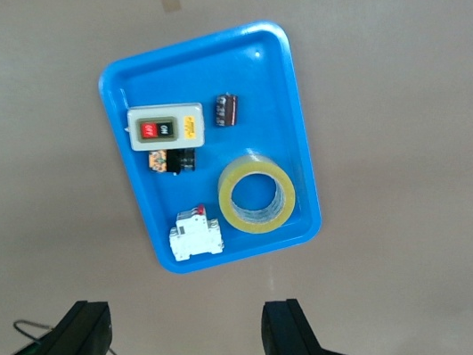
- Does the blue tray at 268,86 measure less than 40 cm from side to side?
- yes
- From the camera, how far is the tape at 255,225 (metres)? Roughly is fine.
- approx. 0.51 m
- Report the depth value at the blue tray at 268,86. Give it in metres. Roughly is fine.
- approx. 0.50 m
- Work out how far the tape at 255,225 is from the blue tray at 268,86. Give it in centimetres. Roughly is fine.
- approx. 20 cm
